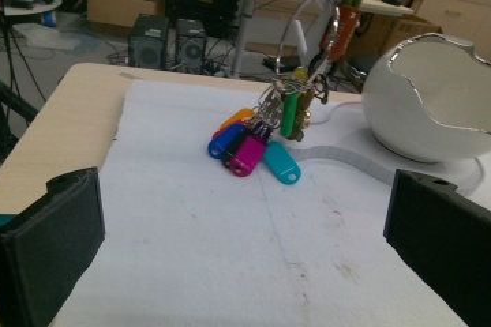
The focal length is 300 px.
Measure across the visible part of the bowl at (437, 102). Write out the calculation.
Actual size ≈ 13.1 cm
Opposite edges: (432, 33), (432, 162)
Apparent size = 162 - 33 = 129 px
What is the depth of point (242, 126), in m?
0.29
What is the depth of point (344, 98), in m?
0.48
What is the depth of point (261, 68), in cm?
225.4
